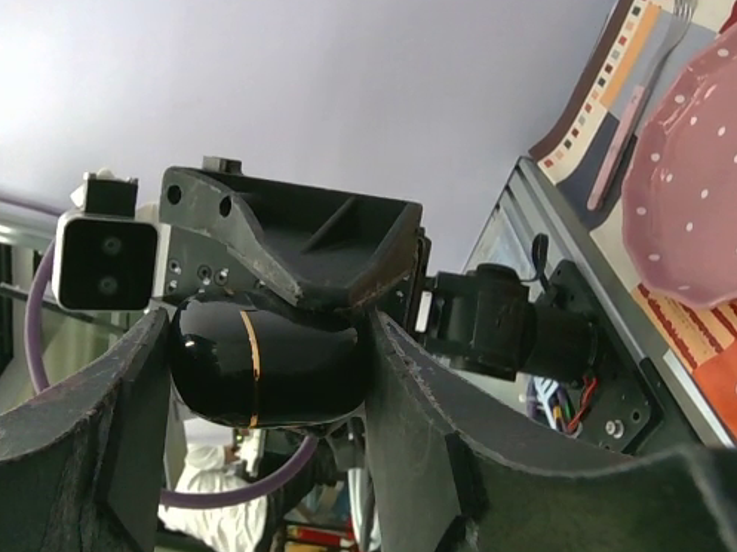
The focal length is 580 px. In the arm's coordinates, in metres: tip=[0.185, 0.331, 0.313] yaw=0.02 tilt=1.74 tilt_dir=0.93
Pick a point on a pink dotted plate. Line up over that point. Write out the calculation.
Pink dotted plate: pixel (693, 190)
Going straight down, the gripper lands: right of the picture
Offset right in the picture ~ 0.090 m, after correcting for the viewing angle (in raw pixels, the point is left of the landing spot)
Offset up in the picture ~ 0.269 m
Picture right, in the arm's axes = (cos(yaw), sin(yaw)) = (cos(0.02), sin(0.02)) = (1.000, 0.020)
Picture up, in the arm's axes = (-sin(yaw), cos(yaw)) = (-0.020, 1.000)
Move = offset right * picture right + offset up * picture up = 0.090 * (1.000, 0.020) + 0.269 * (-0.020, 1.000) = (0.085, 0.271) m
Target = tip + move = (0.185, 0.331) + (0.085, 0.271) = (0.270, 0.602) m
Length of the move = sqrt(0.085**2 + 0.271**2) = 0.284 m
Lined up before the move (within 0.02 m)? 0.284 >= 0.02, so no
